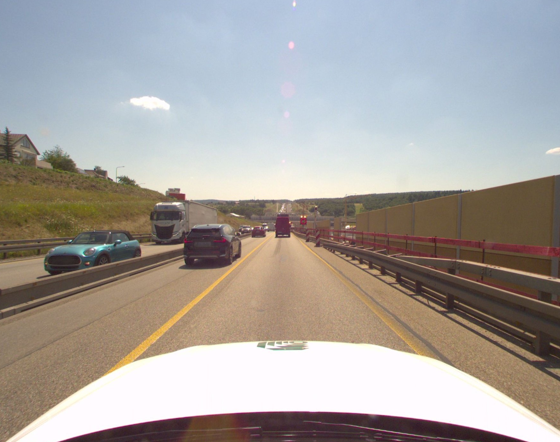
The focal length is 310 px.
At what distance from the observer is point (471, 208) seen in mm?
13177

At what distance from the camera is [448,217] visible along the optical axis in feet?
49.3

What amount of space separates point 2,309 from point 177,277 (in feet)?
14.6

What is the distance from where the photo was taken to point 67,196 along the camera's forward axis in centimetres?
4331

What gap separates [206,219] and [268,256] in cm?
2298

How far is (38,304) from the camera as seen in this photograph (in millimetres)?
5993

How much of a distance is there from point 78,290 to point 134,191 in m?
75.4

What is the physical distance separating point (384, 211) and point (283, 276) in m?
17.3

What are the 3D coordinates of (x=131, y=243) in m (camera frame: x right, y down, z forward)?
(-5.90, 0.87, 12.23)

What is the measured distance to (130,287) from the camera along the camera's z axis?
7836 millimetres

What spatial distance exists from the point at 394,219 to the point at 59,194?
4570cm

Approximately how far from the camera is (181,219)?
1081 inches

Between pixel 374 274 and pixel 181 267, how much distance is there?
6.86m

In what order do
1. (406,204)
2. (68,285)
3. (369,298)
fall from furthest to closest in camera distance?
(406,204) > (68,285) > (369,298)

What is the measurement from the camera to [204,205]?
118ft

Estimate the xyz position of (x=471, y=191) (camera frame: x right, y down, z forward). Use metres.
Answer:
(8.10, -1.22, 13.15)

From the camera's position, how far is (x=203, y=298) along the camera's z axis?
21.4 ft

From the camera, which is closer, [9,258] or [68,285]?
[68,285]

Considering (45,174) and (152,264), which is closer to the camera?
(152,264)

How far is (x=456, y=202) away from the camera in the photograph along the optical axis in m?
14.3

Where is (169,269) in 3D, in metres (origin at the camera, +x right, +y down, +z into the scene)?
(-3.93, 1.73, 11.00)

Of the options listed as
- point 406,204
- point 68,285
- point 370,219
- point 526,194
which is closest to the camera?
point 68,285

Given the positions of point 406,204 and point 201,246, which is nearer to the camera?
point 201,246
